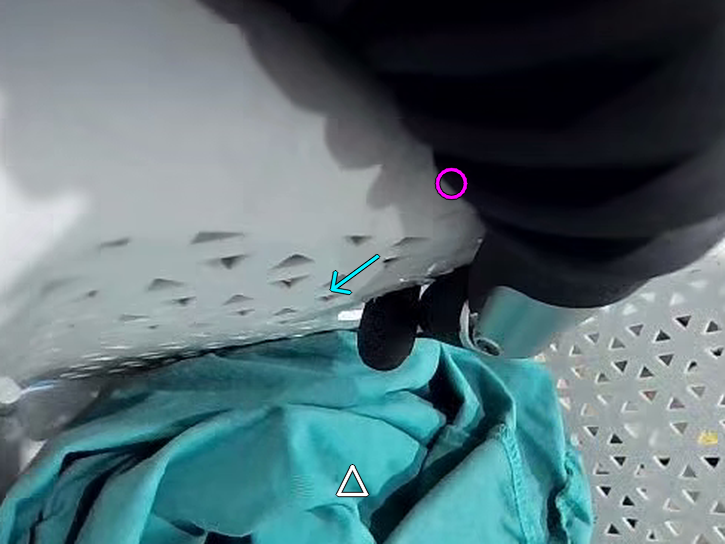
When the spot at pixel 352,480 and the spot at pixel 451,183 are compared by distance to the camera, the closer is the spot at pixel 451,183.
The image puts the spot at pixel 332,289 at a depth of ten centimetres.
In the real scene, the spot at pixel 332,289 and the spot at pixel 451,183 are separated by four centimetres, point to point.
